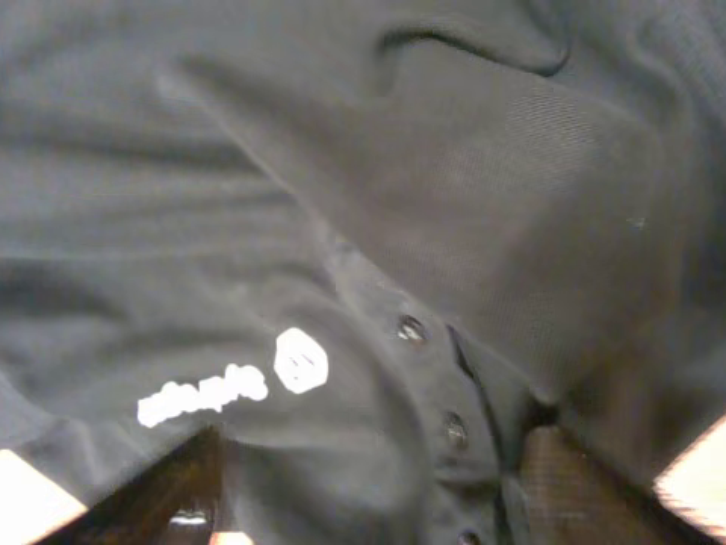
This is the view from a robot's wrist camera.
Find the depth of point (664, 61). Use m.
around 0.138m
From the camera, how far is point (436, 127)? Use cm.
around 16.4cm
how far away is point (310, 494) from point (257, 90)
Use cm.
around 15.9cm
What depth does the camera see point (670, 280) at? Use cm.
around 14.6cm
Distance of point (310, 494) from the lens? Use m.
around 0.199m
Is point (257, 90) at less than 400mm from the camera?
yep
